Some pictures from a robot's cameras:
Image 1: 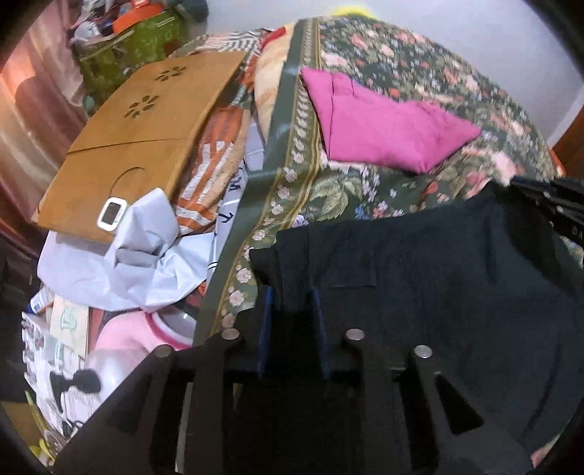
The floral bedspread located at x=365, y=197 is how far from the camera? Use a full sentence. Looking through the camera, the floral bedspread located at x=365, y=197 is about 21.8 cm away.
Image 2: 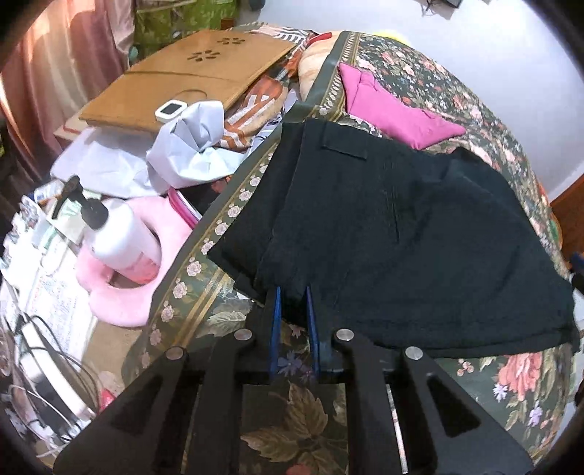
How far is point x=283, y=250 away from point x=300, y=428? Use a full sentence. The vector from point x=283, y=250 to point x=300, y=428 has a length of 10.3 cm.
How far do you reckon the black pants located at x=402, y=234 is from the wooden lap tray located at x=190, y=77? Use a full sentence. The distance of the black pants located at x=402, y=234 from the wooden lap tray located at x=190, y=77 is about 43.7 cm.
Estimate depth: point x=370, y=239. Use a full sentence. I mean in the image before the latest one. As far as I can tell, point x=370, y=239 is 14.6 cm from the camera.
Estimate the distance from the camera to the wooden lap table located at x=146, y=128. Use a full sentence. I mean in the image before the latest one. Seen from the camera, the wooden lap table located at x=146, y=128 lies at a depth of 27.6 cm.
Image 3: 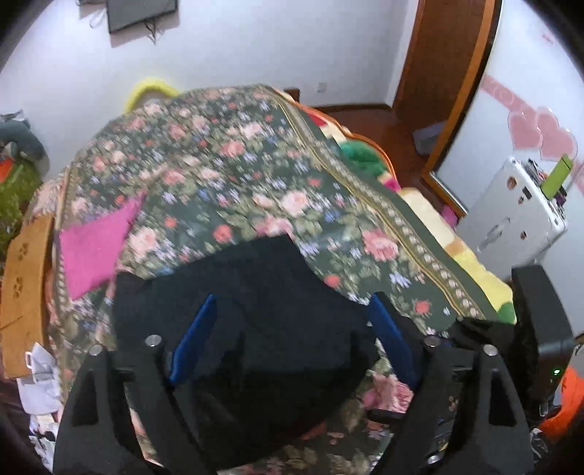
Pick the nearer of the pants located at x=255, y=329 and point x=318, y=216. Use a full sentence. Depth-wise, of the pants located at x=255, y=329 and point x=318, y=216, the nearer is the pants located at x=255, y=329.
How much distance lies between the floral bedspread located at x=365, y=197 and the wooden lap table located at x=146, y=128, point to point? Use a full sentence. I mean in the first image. The distance separating the floral bedspread located at x=365, y=197 and the wooden lap table located at x=146, y=128 is roughly 34.5 cm.
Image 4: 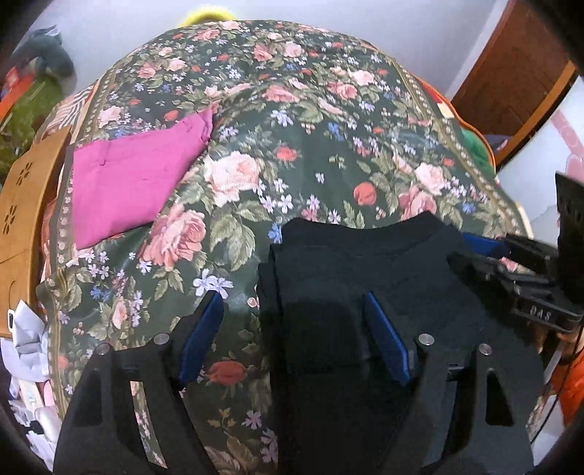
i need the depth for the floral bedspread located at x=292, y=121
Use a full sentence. The scene depth at the floral bedspread located at x=292, y=121 is 21.9 cm.
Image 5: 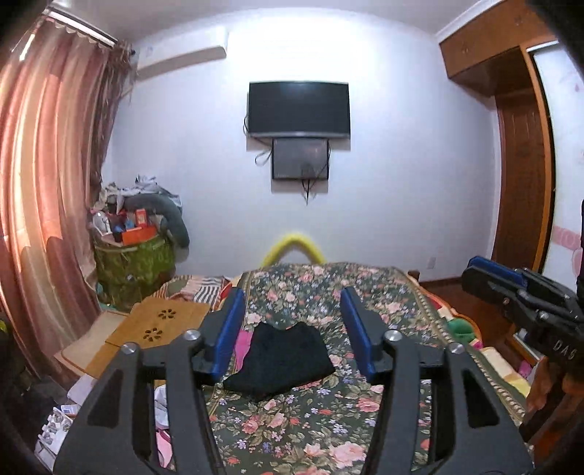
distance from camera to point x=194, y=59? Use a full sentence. The range from the camera to point x=194, y=59 is 127.5 cm.
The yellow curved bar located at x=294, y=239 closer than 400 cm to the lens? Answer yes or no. yes
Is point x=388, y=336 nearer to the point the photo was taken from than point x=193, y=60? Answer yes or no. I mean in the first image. yes
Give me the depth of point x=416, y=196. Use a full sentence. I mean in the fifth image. Point x=416, y=196 appears at a camera distance of 163.6 cm.
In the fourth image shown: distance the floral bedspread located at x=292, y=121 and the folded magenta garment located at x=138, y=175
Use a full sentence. Going straight from the floral bedspread located at x=292, y=121 to the folded magenta garment located at x=138, y=175 covers 21.2 cm.
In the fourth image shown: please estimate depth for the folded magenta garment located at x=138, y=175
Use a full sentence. The camera is separated from the folded magenta garment located at x=138, y=175 by 24.2 cm.
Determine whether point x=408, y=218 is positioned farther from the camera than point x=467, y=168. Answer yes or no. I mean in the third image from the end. no
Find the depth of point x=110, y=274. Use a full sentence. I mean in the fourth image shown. Point x=110, y=274 has a depth from the camera of 20.2 cm.
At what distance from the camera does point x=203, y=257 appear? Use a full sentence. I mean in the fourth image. Point x=203, y=257 is at a depth of 15.7 cm.
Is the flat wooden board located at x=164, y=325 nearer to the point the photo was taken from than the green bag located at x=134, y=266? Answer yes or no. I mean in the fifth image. yes
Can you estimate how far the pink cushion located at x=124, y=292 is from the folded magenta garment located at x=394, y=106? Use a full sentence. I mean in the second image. Measured in 3D, the distance from the folded magenta garment located at x=394, y=106 to the pink cushion located at x=124, y=292 is 52.8 cm.
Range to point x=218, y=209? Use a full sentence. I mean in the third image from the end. As far as I can tell, point x=218, y=209 is 34.1 cm from the camera.
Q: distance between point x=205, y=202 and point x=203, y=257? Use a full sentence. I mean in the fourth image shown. The distance of point x=205, y=202 from point x=203, y=257 is about 5.2 cm.
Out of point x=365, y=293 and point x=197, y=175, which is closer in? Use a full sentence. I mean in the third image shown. Between point x=197, y=175 and point x=365, y=293, the nearer to the camera turns out to be point x=365, y=293.
